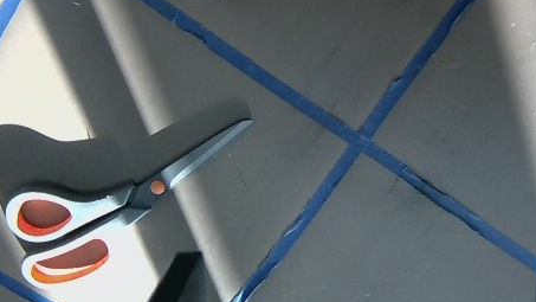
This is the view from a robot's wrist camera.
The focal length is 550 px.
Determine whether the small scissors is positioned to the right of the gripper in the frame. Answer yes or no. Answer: No.
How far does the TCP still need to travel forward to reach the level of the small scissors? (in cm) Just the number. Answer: 20.7
